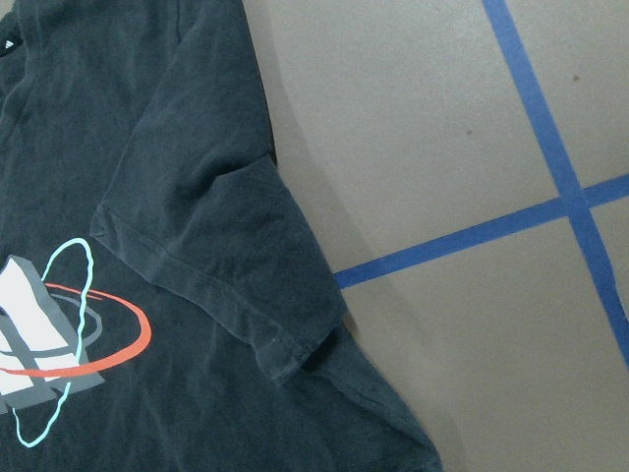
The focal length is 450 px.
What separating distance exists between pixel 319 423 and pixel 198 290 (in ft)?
0.345

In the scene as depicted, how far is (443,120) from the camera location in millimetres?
243

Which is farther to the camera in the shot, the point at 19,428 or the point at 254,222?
the point at 19,428

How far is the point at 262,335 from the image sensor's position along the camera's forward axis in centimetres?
24.5

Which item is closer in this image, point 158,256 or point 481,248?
point 481,248

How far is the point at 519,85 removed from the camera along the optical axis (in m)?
0.230

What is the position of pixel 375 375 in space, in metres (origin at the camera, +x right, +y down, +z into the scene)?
(0.032, 0.075, 0.243)

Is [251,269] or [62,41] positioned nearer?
[251,269]

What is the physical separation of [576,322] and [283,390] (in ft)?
0.521

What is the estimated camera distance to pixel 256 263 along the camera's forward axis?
252mm

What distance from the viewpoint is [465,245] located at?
0.237m

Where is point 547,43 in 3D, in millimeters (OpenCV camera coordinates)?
(116, -95, 226)

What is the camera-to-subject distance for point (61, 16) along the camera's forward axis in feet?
1.096

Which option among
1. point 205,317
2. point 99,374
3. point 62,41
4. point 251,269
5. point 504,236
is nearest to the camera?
point 504,236

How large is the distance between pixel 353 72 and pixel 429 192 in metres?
0.083

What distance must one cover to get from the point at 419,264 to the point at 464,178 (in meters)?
0.051

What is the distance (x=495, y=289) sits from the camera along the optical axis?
0.231 meters

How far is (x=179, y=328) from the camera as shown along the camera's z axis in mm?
290

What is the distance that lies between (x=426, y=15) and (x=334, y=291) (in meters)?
0.159

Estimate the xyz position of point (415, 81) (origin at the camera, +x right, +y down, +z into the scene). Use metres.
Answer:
(0.054, -0.084, 0.249)

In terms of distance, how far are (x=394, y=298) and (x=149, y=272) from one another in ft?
0.512

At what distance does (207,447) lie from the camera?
0.909 ft

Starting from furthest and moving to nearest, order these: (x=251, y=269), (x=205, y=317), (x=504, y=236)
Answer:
(x=205, y=317), (x=251, y=269), (x=504, y=236)
